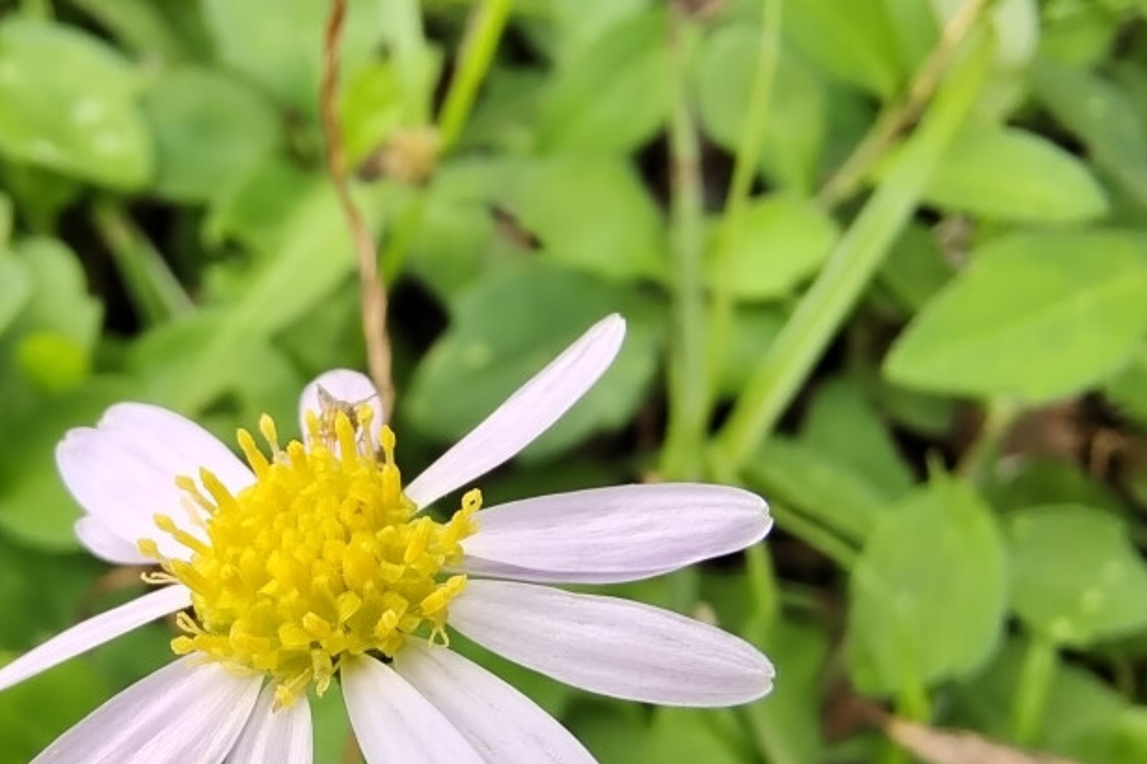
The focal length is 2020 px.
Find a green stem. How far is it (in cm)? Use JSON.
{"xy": [688, 274], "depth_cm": 8.6}
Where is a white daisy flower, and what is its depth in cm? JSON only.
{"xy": [371, 630], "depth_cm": 6.1}
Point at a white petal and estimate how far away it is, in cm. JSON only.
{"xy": [609, 643], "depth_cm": 5.8}
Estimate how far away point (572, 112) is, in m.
0.088
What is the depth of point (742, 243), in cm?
8.4
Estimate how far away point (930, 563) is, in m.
0.076
